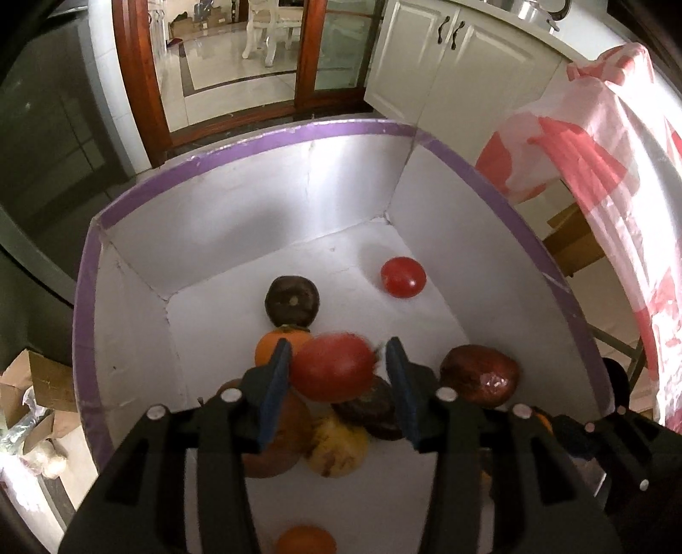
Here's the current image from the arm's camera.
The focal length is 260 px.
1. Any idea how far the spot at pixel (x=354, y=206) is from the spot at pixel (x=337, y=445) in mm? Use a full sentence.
Measured point to point, the spot at pixel (x=354, y=206) and the spot at pixel (x=337, y=445) are 192 mm apart.
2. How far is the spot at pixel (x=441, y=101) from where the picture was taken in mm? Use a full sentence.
Looking through the camera, the spot at pixel (x=441, y=101) is about 741 mm away.
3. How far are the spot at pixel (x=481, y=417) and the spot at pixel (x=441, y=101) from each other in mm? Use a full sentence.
Measured in 3D, the distance from the spot at pixel (x=481, y=417) to the spot at pixel (x=441, y=101) is 1026 mm.
